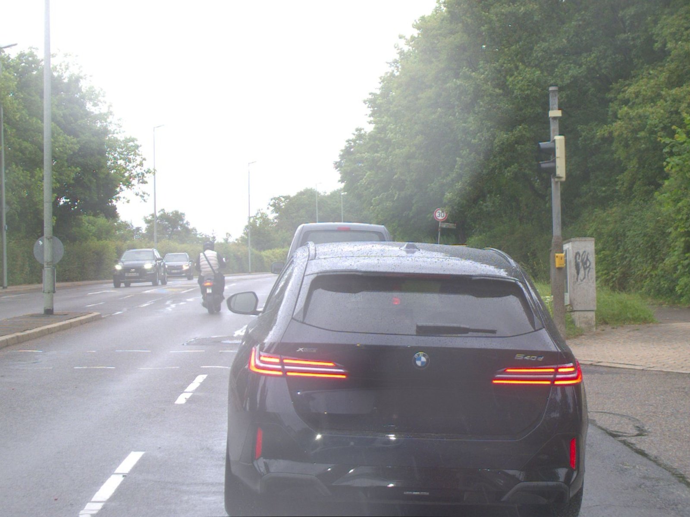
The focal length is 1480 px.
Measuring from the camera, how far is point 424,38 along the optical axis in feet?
191

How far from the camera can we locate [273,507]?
6.69m

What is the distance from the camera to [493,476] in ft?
21.9

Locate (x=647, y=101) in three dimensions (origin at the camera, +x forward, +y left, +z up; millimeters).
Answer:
(33785, -6901, 3567)

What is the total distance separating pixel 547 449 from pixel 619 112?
1309 inches

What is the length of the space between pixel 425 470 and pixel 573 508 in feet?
2.32

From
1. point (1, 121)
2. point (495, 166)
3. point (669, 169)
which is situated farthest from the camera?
point (1, 121)

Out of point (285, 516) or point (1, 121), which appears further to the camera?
point (1, 121)

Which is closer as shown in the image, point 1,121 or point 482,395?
point 482,395

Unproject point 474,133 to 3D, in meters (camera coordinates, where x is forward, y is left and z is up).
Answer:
(42.82, -3.75, 3.59)

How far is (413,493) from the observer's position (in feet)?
22.0

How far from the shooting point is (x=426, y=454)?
6726mm

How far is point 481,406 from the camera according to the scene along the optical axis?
6682 mm

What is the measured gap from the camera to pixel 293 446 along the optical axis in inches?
265

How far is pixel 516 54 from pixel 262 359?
39.7 m

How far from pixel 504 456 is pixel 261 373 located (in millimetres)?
1169

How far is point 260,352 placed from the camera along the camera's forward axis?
6.73 meters

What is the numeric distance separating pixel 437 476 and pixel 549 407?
23.6 inches

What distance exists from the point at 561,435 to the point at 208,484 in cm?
163

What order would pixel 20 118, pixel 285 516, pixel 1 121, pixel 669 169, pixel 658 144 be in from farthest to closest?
pixel 20 118 → pixel 1 121 → pixel 669 169 → pixel 658 144 → pixel 285 516

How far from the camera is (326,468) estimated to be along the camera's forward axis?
263 inches

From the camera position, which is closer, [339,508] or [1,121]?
[339,508]

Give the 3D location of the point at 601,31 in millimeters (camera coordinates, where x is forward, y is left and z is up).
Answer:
(38780, -6708, 5908)
